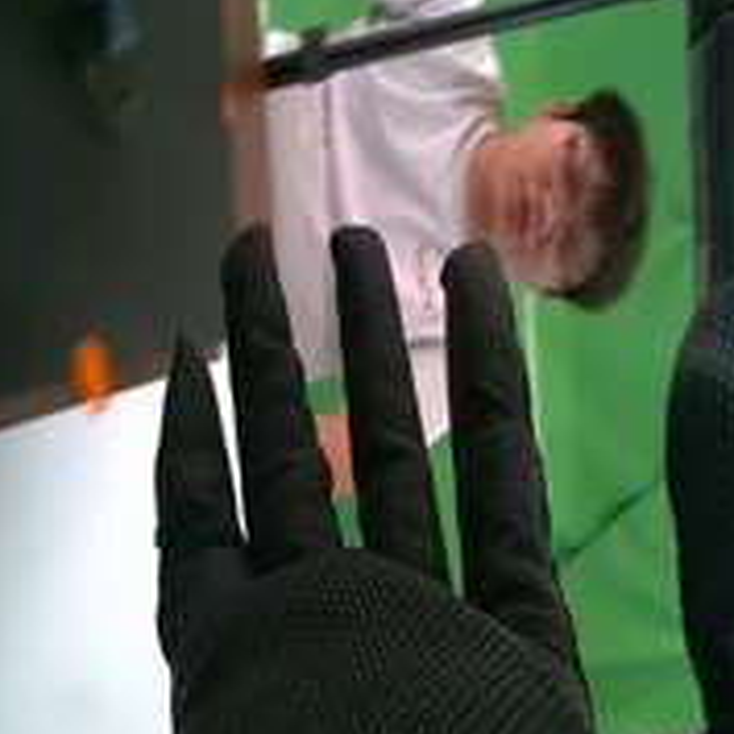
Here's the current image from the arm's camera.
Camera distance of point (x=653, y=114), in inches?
56.1 inches
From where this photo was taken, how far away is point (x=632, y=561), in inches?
54.9 inches
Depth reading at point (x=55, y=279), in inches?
7.5 inches
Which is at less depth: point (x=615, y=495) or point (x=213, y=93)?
point (x=213, y=93)
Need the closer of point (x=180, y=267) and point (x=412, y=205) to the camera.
point (x=180, y=267)
